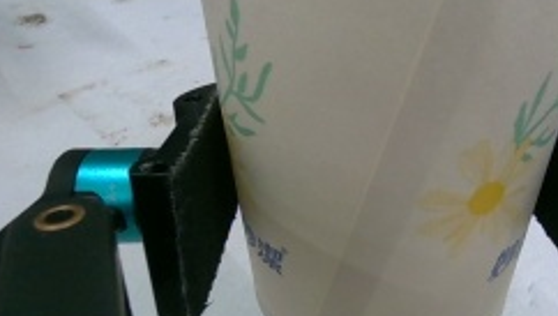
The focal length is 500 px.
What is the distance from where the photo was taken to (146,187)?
7.7 centimetres

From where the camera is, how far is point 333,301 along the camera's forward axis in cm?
8.7

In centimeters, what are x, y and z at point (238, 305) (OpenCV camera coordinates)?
(-1.5, 5.7, 19.8)

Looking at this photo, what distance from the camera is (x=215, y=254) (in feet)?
0.30

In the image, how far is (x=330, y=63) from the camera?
65 mm

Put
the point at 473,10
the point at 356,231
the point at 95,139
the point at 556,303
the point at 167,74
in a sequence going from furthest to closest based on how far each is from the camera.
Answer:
1. the point at 167,74
2. the point at 95,139
3. the point at 556,303
4. the point at 356,231
5. the point at 473,10

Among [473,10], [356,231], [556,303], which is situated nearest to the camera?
[473,10]

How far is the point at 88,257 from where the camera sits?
6.4 cm

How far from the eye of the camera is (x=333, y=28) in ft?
0.20

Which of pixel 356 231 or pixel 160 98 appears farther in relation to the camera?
pixel 160 98

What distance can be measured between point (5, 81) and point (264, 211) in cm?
32.3

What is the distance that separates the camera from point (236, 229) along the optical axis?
0.756 ft

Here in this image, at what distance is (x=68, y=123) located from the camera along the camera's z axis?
308mm

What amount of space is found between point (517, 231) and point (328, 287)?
3.5cm

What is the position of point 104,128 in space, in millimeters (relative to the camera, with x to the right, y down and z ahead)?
(-99, -17, 301)

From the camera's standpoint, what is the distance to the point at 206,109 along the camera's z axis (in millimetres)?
93

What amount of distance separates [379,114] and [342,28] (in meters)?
0.01

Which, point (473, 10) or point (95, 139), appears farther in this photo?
point (95, 139)

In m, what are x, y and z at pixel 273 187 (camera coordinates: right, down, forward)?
(-0.001, 0.005, 0.082)

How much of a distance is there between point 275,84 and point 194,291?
37 mm

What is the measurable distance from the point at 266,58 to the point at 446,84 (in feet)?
0.08

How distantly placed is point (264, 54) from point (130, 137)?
0.24 m
